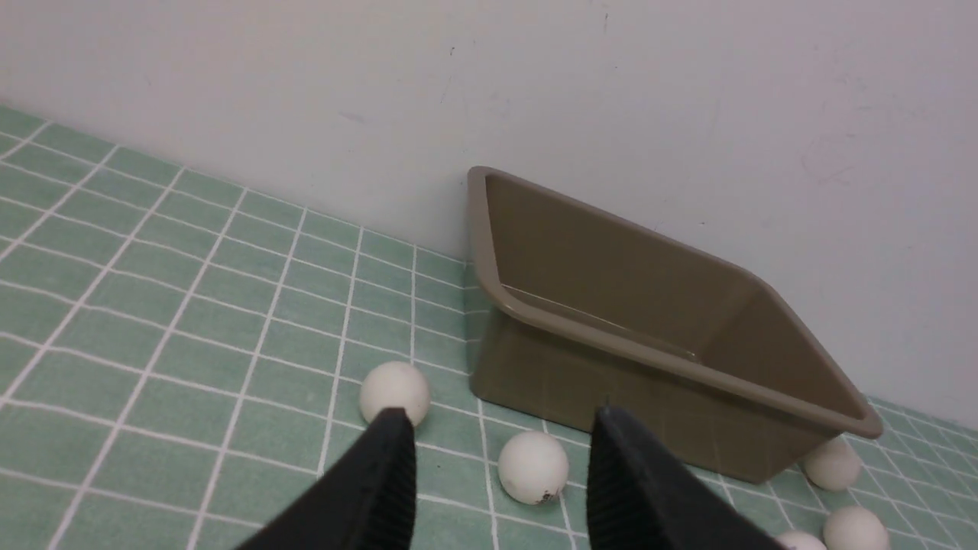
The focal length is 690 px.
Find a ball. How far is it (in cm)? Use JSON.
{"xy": [535, 467], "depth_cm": 38.3}
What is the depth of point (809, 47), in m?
0.552
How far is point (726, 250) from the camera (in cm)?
64.9
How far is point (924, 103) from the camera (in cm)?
58.5
